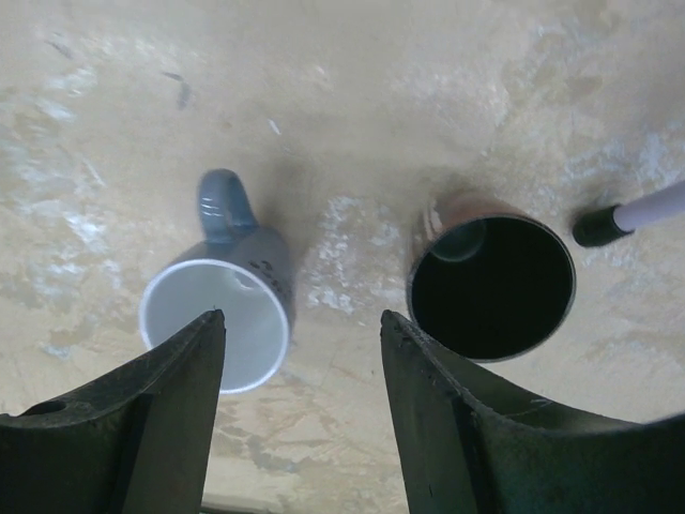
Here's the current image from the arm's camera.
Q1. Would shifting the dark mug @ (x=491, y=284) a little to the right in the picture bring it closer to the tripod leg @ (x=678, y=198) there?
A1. yes

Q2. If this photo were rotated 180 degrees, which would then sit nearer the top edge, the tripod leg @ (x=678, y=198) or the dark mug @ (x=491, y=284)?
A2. the dark mug

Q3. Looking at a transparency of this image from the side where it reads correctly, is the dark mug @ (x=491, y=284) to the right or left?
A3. right

